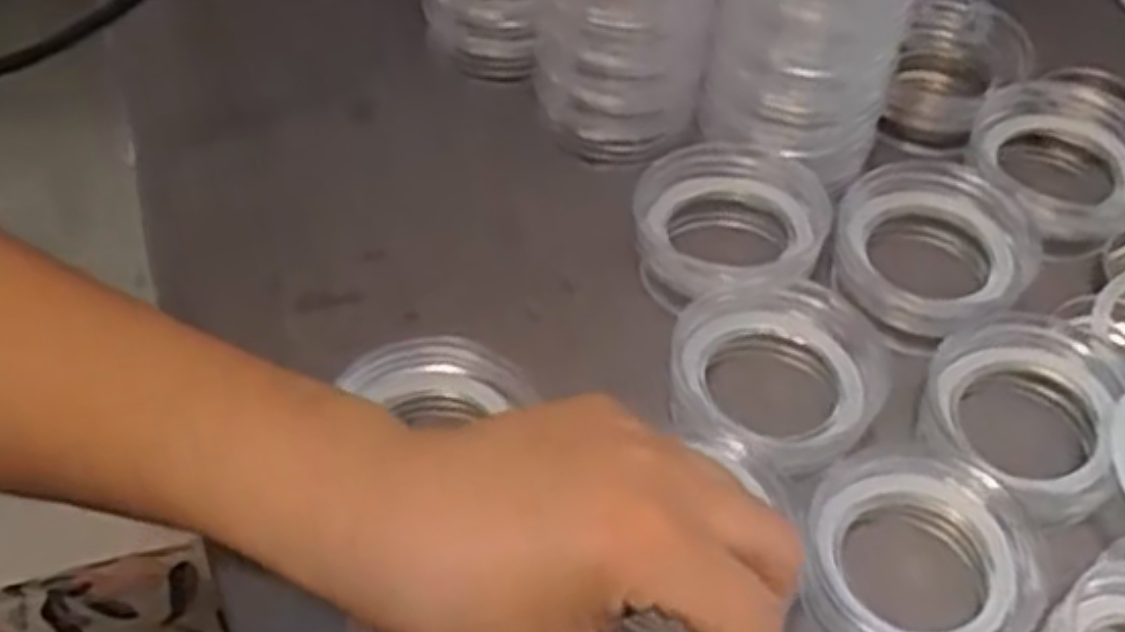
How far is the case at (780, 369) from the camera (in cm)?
40.8
